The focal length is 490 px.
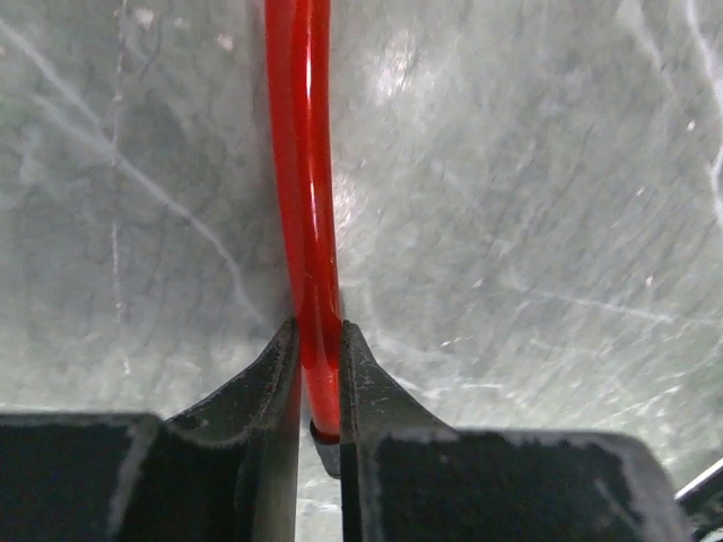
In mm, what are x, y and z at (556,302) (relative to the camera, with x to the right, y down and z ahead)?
(71, 11, 181)

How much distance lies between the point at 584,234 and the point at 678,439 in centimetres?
19.9

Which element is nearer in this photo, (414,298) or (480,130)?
(480,130)

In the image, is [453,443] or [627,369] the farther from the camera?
[627,369]

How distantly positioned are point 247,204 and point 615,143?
0.108 m

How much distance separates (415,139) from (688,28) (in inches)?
3.08

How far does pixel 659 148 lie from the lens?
15.2 cm

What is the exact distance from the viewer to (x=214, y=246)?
127 millimetres

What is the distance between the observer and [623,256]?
176 millimetres

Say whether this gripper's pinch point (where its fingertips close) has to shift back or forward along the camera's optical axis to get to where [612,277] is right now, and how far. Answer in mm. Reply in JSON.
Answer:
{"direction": "forward", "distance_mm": 33}

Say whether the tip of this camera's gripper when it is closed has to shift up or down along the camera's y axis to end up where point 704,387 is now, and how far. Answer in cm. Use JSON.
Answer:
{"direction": "down", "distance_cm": 4.2}

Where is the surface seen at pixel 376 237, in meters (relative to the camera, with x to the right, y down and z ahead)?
(0.004, -0.010, 0.141)

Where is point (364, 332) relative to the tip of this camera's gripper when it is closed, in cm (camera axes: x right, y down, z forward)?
(1.2, 0.2, 1.2)

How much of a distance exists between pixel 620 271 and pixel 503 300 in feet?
0.156

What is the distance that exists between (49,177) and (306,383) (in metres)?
0.092

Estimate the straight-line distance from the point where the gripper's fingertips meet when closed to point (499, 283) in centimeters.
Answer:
6.2

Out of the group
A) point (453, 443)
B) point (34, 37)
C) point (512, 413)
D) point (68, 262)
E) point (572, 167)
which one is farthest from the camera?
point (512, 413)

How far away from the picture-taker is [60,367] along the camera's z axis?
0.135 meters

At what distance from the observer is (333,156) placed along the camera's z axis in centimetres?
12.2

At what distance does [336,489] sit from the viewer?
0.213 m

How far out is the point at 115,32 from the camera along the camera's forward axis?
93mm

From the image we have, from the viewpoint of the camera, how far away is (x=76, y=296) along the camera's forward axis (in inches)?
4.86

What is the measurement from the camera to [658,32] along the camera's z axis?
12.8 centimetres

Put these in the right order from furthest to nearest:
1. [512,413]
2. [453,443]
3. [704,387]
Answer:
[704,387] > [512,413] > [453,443]

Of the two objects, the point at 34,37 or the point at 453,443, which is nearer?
the point at 453,443

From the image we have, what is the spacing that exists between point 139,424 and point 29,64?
90 millimetres

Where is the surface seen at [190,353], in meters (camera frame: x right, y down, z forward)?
(-0.052, 0.025, 0.146)
